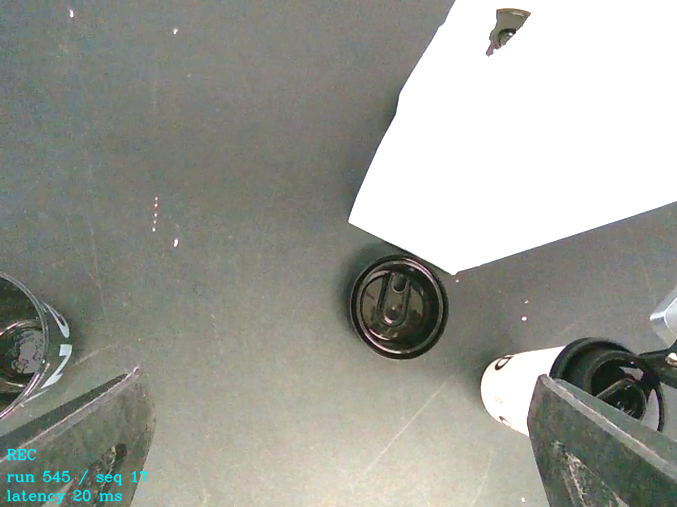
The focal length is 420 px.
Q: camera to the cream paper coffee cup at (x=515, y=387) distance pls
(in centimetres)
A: Maybe 32.2 cm.
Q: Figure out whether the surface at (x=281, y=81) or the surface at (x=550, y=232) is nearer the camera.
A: That would be the surface at (x=550, y=232).
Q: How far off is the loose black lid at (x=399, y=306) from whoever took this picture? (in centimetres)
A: About 37.4 cm.
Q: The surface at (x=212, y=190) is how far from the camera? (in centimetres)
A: It's roughly 36.0 cm from the lens.
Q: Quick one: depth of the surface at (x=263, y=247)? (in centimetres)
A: It's 36.0 cm away.
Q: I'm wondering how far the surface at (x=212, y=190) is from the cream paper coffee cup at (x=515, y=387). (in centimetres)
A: About 29.7 cm, straight-line.
